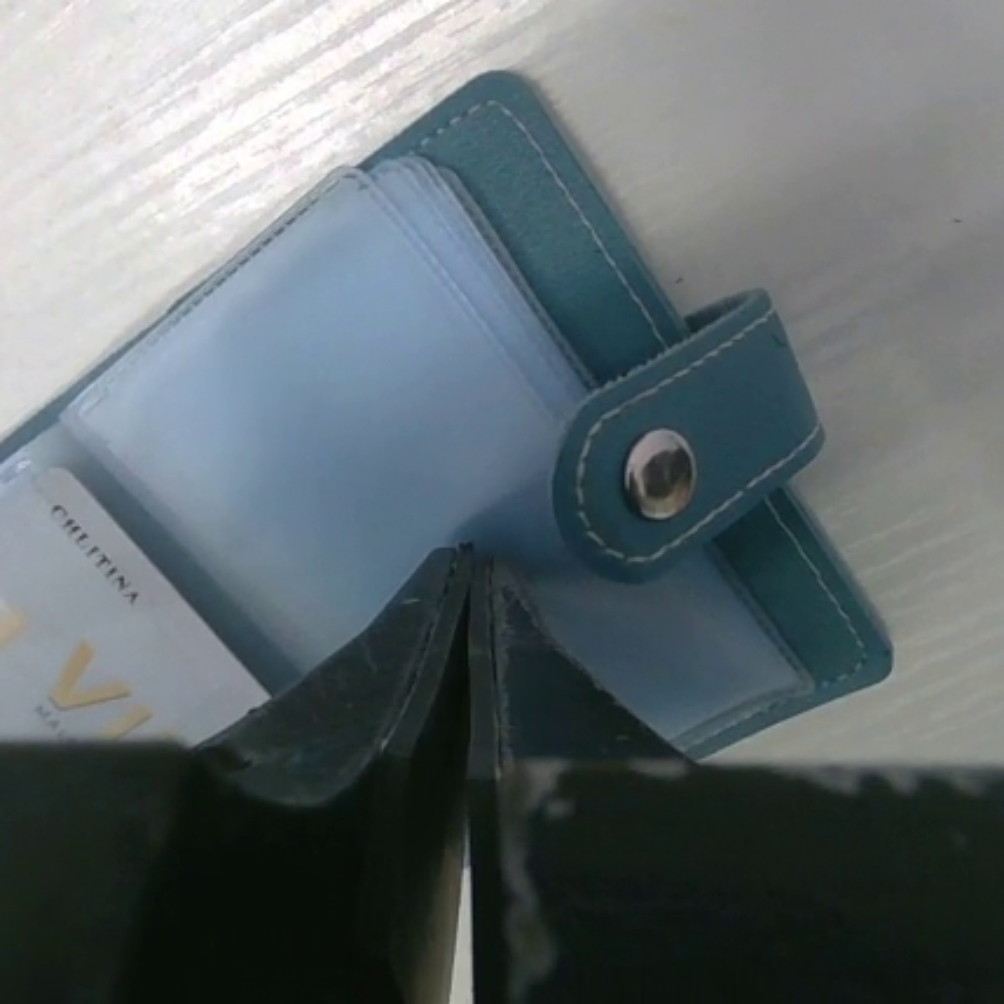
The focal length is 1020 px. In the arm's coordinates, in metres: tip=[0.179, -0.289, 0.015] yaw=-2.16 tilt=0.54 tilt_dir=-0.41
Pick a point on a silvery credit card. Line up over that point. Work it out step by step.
Silvery credit card: pixel (17, 630)
Where the gripper would land: (483, 551)
Error right in the picture ~ -0.068 m
Error up in the picture ~ -0.011 m
Picture right, in the arm's axes = (cos(yaw), sin(yaw)) = (cos(-2.16), sin(-2.16)) = (-0.556, -0.831)
Picture up, in the arm's axes = (-sin(yaw), cos(yaw)) = (0.831, -0.556)
Move = error right * picture right + error up * picture up = -0.068 * (-0.556, -0.831) + (-0.011) * (0.831, -0.556) = (0.029, 0.063) m
New position = tip + move = (0.179, -0.289) + (0.029, 0.063) = (0.208, -0.226) m
Length of the move = sqrt(0.029**2 + 0.063**2) = 0.069 m
Already lined up (within 0.02 m)? 0.069 >= 0.02, so no
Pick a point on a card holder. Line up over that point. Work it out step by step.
Card holder: pixel (354, 417)
Where the gripper would land: (483, 551)
Error right in the picture ~ -0.016 m
Error up in the picture ~ 0.023 m
Picture right, in the arm's axes = (cos(yaw), sin(yaw)) = (cos(-2.16), sin(-2.16)) = (-0.556, -0.831)
Picture up, in the arm's axes = (-sin(yaw), cos(yaw)) = (0.831, -0.556)
Move = error right * picture right + error up * picture up = -0.016 * (-0.556, -0.831) + 0.023 * (0.831, -0.556) = (0.028, 0.001) m
New position = tip + move = (0.179, -0.289) + (0.028, 0.001) = (0.207, -0.288) m
Length of the move = sqrt(0.028**2 + 0.001**2) = 0.028 m
Already lined up (within 0.02 m)? 0.028 >= 0.02, so no
